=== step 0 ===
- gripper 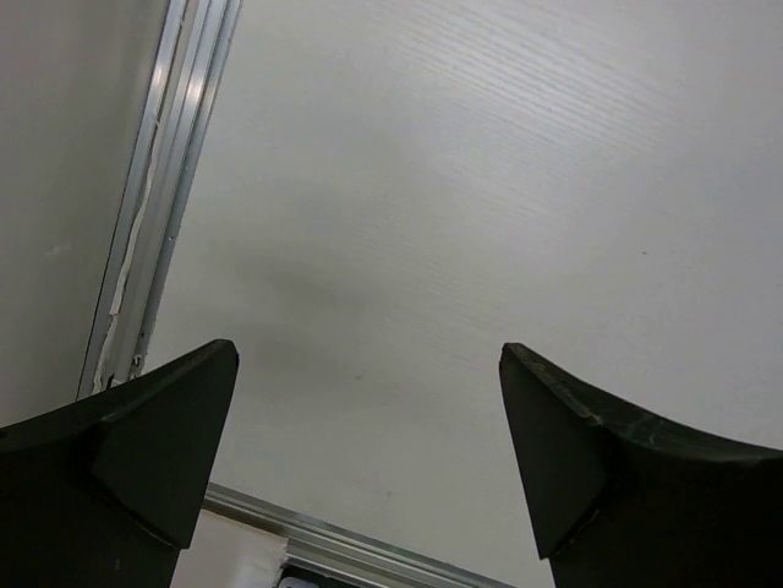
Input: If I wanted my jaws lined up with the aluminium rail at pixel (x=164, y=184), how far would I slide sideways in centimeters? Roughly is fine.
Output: 16 cm left
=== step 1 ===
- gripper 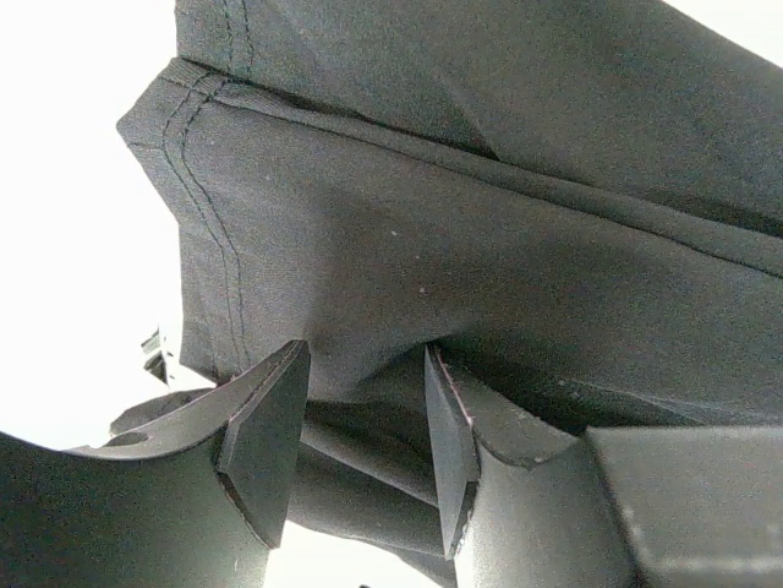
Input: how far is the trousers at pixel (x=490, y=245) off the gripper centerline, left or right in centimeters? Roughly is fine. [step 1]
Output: 3 cm right
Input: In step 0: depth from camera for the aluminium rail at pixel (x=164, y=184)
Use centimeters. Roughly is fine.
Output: 35 cm
